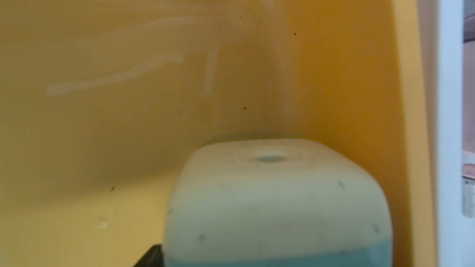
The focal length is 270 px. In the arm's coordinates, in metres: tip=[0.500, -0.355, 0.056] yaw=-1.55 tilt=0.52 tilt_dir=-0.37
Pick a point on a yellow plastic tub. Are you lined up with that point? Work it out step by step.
Yellow plastic tub: at (107, 12)
Spot straight below the gripper: (258, 258)
Error right in the picture ≈ -0.058 m
Error up in the picture ≈ 0.087 m
Picture right, in the arm's axes = (cos(yaw), sin(yaw)) = (cos(-1.55), sin(-1.55)) = (0.021, -1.000)
Picture up, in the arm's axes = (-sin(yaw), cos(yaw)) = (1.000, 0.021)
Move = error right × picture right + error up × picture up = -0.058 × (0.021, -1.000) + 0.087 × (1.000, 0.021) = (0.086, 0.060) m
Target = tip + move = (0.500, -0.355) + (0.086, 0.060) = (0.586, -0.295) m
Length of the move = √(0.086² + 0.060²) = 0.105 m
Lined up (within 0.02 m)? 0.105 ≥ 0.02, so no
